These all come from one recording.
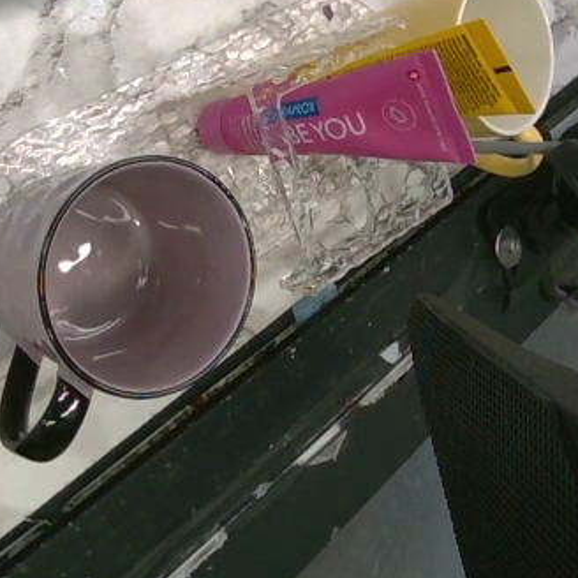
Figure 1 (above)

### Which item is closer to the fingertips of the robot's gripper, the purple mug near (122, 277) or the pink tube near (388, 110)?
pink tube

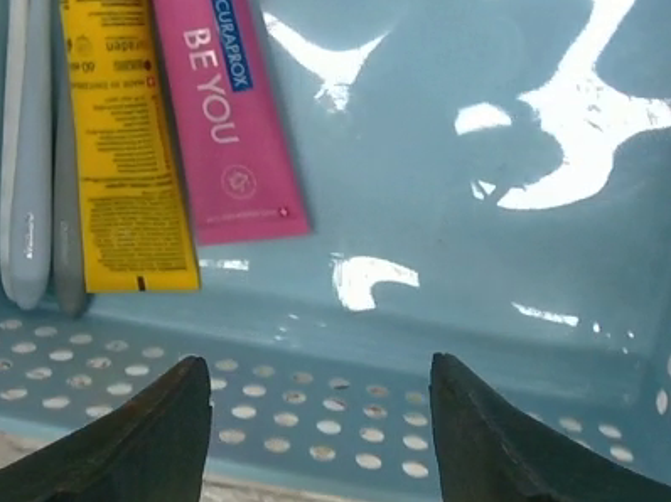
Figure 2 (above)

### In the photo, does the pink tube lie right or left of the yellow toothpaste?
right

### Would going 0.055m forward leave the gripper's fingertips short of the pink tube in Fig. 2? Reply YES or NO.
YES.

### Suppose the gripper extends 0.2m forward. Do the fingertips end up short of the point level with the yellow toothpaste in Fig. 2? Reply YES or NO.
NO.

